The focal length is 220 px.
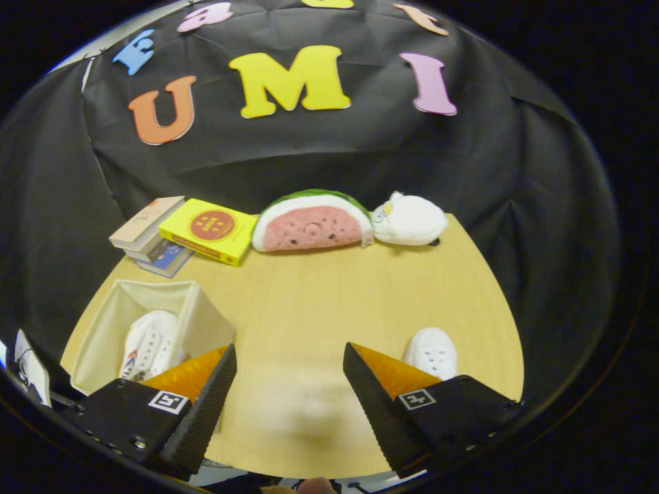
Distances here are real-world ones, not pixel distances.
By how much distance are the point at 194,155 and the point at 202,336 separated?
72.1 centimetres

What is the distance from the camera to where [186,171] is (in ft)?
2.154

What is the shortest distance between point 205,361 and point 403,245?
1.814 feet

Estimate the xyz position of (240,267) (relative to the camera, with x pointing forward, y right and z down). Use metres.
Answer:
(0.515, -0.218, 0.059)

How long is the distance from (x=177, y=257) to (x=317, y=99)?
0.687m

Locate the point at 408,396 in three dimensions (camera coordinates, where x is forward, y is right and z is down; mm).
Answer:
(69, 39, 73)

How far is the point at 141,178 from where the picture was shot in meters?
0.639

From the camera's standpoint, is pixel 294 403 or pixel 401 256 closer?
pixel 294 403

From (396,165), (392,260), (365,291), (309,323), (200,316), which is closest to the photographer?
(200,316)

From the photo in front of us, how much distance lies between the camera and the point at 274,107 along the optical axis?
1.800 ft

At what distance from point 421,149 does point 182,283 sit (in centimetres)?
77.7

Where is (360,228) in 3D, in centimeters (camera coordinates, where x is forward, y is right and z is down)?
(53.2, 7.6, -5.0)

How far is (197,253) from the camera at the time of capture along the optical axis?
571mm

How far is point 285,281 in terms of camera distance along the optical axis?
1.554 ft

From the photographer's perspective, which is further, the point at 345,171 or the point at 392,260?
the point at 345,171

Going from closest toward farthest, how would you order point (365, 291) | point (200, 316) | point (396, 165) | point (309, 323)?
point (200, 316)
point (309, 323)
point (365, 291)
point (396, 165)

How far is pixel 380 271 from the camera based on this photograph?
494mm

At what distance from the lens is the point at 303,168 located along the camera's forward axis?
0.686 metres

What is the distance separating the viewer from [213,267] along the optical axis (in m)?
0.514

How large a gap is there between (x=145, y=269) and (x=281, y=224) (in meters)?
0.466

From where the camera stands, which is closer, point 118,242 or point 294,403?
point 294,403

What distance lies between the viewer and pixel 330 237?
52.1cm

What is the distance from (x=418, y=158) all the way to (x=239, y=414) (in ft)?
2.919
